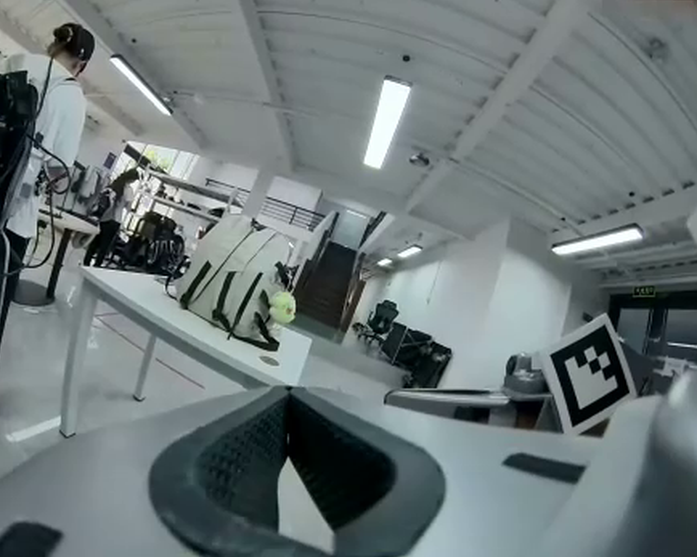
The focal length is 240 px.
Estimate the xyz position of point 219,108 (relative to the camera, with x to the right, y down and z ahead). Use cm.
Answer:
(-168.7, -243.2, 263.0)

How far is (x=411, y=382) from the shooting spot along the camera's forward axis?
394.6 cm

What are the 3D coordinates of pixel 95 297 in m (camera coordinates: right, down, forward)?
(-0.810, 0.073, 0.520)

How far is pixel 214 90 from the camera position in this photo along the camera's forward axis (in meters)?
2.295

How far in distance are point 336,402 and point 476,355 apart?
11.815 ft

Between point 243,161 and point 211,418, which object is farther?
point 243,161

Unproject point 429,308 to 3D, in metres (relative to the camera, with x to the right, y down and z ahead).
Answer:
(1.524, 0.567, 4.621)

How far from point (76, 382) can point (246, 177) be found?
4020 millimetres

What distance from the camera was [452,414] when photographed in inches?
6.77

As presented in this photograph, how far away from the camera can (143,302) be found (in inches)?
21.36

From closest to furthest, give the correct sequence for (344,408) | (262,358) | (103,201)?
1. (344,408)
2. (262,358)
3. (103,201)

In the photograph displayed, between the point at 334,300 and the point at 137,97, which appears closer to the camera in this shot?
the point at 137,97

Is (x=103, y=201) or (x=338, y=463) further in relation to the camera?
(x=103, y=201)

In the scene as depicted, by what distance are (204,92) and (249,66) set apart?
3.322ft

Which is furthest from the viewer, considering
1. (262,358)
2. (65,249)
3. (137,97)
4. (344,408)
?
(137,97)

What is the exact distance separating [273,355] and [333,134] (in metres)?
3.018

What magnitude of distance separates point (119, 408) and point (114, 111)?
499.1cm

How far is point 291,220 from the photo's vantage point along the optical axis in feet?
14.532

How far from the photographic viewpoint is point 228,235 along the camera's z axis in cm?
78.5

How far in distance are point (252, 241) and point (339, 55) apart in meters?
1.985

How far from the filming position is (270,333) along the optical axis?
28.72 inches

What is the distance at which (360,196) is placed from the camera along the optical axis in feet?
12.940

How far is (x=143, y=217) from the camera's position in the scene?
2.531 m
